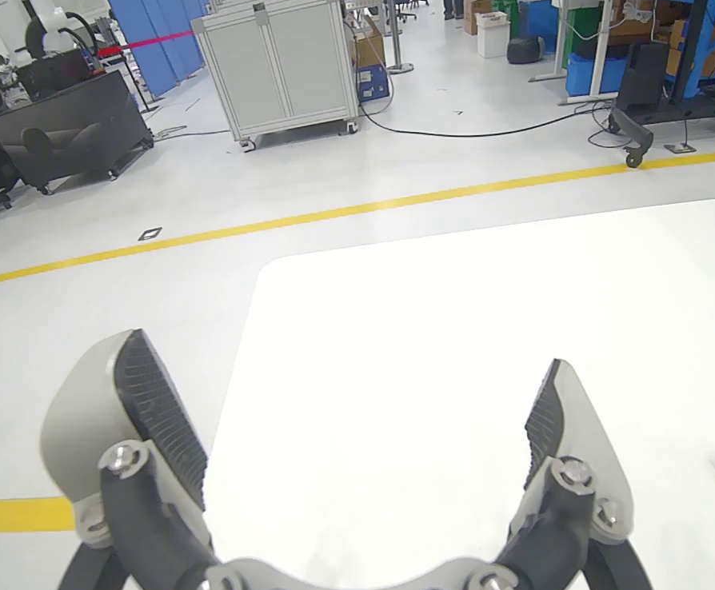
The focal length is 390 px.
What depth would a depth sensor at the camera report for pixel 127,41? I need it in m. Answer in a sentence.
I'd estimate 5.34m.
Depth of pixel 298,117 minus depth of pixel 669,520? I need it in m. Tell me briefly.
by 2.79m
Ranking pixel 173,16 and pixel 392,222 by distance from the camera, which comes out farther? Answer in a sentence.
Pixel 173,16 is more distant.
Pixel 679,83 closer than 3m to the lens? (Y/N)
Y.
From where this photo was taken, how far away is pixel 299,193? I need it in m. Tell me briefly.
Approximately 2.35m.
